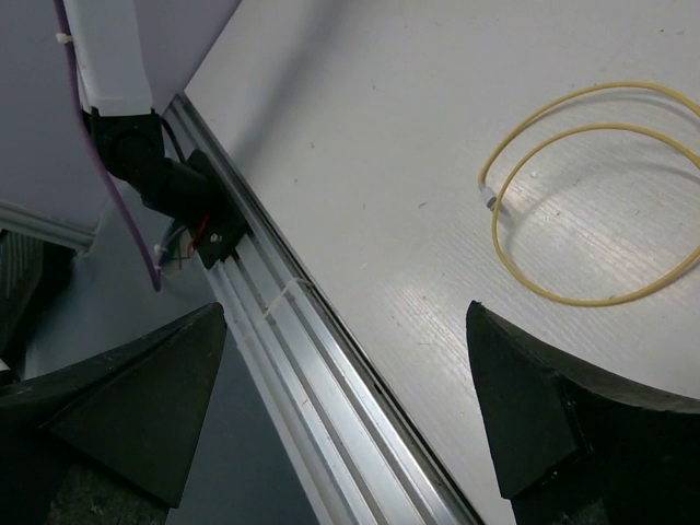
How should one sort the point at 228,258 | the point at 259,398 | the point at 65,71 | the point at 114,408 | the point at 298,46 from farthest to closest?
the point at 65,71
the point at 298,46
the point at 228,258
the point at 259,398
the point at 114,408

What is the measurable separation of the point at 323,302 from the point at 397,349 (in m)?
0.089

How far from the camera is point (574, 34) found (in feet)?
0.963

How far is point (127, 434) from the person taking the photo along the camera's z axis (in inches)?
3.48

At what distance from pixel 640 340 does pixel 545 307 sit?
0.050m

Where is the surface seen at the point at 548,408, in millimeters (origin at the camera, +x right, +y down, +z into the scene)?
(36, 28, 81)

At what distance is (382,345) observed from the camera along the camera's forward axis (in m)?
0.314

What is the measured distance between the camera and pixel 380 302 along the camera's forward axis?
12.86 inches

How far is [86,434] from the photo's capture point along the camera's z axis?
7.6 cm

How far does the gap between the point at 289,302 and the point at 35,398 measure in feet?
1.046

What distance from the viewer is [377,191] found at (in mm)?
364

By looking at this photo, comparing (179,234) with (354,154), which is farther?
(179,234)

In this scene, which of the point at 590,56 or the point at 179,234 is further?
the point at 179,234

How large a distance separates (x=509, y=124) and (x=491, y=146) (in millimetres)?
19

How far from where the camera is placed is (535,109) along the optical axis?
0.966 feet

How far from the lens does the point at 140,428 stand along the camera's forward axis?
0.093 metres

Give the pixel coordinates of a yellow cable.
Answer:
[482, 175]

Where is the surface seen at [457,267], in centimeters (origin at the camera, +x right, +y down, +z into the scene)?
(6.8, 0.5, 29.5)
